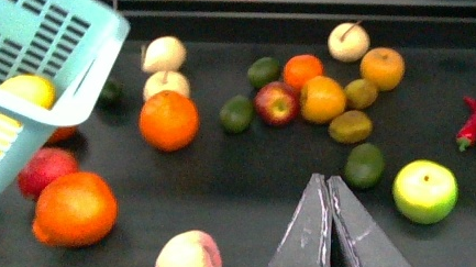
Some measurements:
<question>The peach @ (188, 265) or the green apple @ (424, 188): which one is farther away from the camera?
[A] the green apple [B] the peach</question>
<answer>[A]</answer>
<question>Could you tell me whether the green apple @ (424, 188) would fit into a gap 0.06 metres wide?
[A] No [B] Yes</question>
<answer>[A]</answer>
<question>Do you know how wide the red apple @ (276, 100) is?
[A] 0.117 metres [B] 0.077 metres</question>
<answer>[B]</answer>
